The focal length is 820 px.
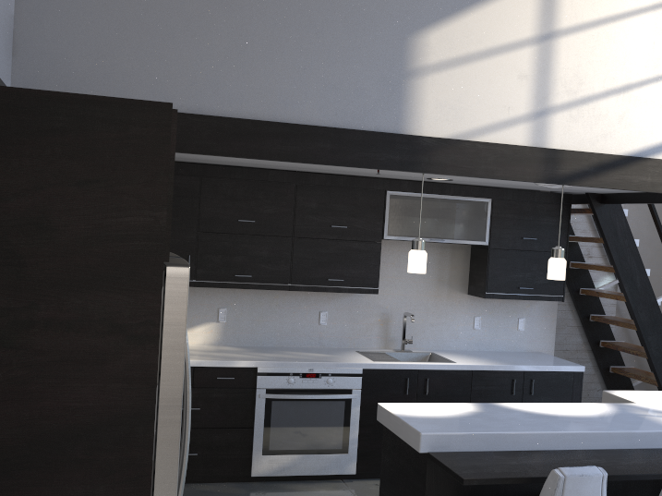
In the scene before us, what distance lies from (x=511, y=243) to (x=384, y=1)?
9.87 feet

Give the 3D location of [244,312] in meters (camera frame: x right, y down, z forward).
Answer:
(-0.69, 0.51, 6.49)

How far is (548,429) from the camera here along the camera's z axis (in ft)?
13.2

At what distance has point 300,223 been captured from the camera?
245 inches

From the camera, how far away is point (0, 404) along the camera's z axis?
2028 mm

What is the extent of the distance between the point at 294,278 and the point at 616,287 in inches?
134

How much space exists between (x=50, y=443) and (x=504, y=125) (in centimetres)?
314

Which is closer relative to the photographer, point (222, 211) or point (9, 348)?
point (9, 348)

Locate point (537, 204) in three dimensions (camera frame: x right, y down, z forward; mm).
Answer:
(1710, -359, 6762)

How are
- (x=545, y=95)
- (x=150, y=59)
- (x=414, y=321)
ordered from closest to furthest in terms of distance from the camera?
1. (x=150, y=59)
2. (x=545, y=95)
3. (x=414, y=321)

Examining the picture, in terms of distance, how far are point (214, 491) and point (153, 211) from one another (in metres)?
3.99

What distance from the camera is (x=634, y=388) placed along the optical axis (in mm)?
8032

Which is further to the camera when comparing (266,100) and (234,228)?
(234,228)

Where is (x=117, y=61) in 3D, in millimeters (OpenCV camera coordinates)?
(-1016, -889, 3911)

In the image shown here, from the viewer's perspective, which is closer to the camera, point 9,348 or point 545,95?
point 9,348

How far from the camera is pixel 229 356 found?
19.7 ft

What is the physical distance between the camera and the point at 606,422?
4.26 m

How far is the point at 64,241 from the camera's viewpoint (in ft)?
6.73

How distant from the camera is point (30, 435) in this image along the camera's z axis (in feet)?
6.72

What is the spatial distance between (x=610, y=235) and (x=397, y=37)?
326 centimetres

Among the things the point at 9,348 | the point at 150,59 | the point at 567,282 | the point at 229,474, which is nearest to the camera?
the point at 9,348

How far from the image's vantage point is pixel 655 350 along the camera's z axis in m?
6.86

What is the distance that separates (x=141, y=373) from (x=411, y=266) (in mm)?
2507
